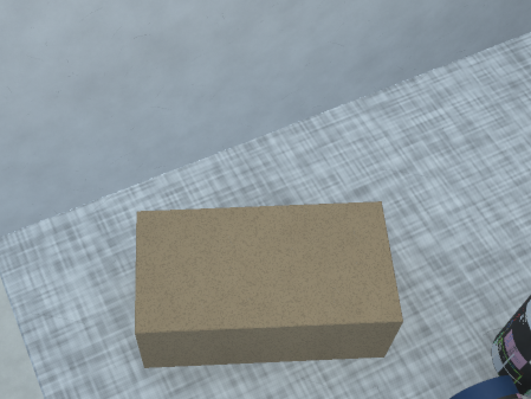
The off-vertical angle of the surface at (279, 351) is 0 degrees.
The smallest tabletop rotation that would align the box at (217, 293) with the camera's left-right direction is 4 degrees.
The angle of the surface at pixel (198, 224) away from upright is 90 degrees.
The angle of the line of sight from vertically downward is 32 degrees.
